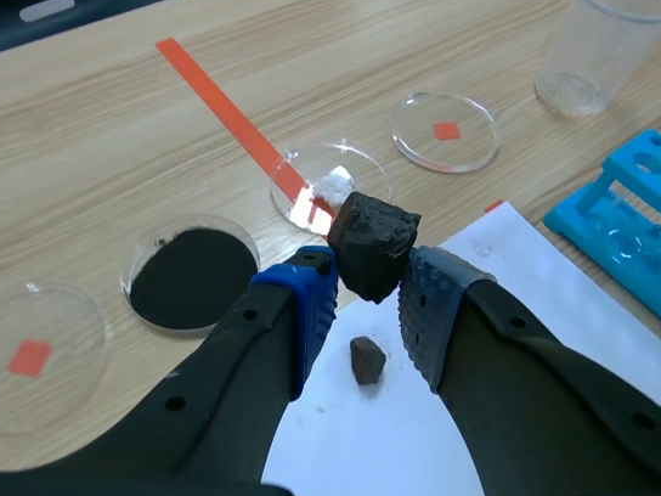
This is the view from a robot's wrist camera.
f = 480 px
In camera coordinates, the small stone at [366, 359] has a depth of 10.4 inches.
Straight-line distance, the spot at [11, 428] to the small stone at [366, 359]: 7.6 inches.
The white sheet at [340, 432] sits 10.2 inches from the camera.
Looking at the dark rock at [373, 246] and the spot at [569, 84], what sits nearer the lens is the dark rock at [373, 246].
